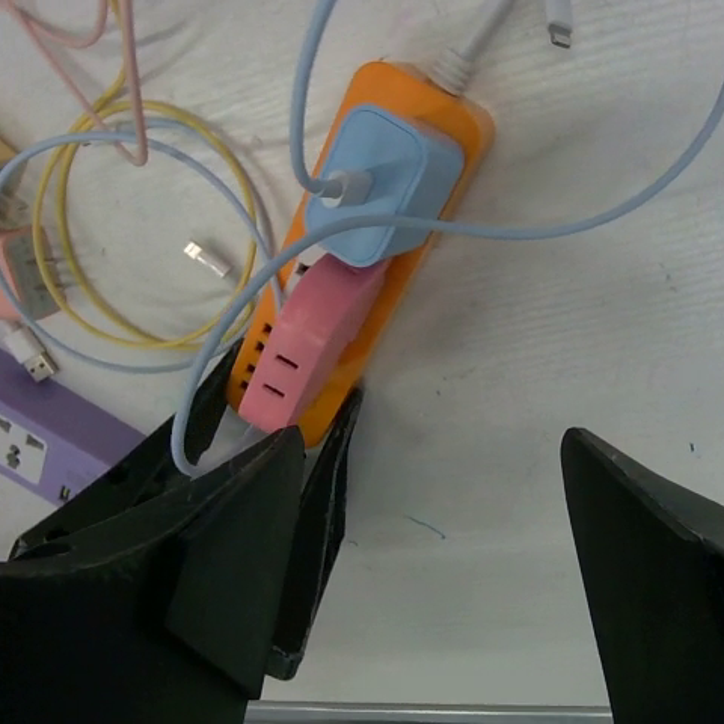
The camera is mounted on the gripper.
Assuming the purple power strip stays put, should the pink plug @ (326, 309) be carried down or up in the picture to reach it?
down

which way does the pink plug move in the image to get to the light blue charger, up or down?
up

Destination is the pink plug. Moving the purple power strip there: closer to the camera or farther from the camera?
closer

